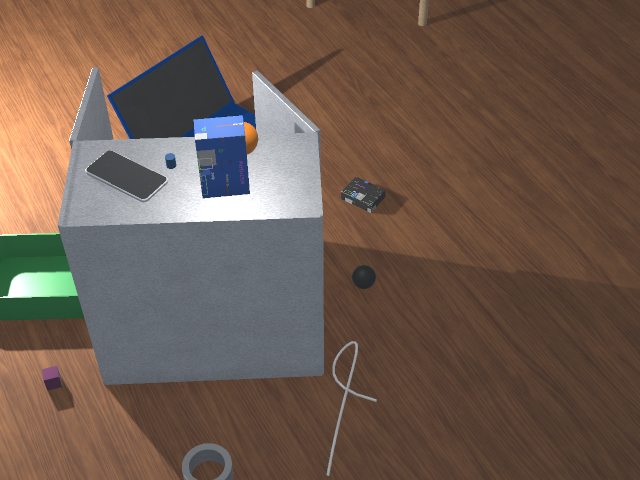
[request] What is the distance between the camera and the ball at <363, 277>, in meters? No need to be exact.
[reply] approx. 2.4 m
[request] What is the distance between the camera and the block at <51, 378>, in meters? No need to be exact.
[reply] approx. 2.2 m
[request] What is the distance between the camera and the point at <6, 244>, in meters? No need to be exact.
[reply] approx. 2.5 m
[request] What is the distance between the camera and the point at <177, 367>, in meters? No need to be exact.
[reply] approx. 2.2 m
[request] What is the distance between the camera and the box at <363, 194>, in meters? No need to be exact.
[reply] approx. 2.7 m
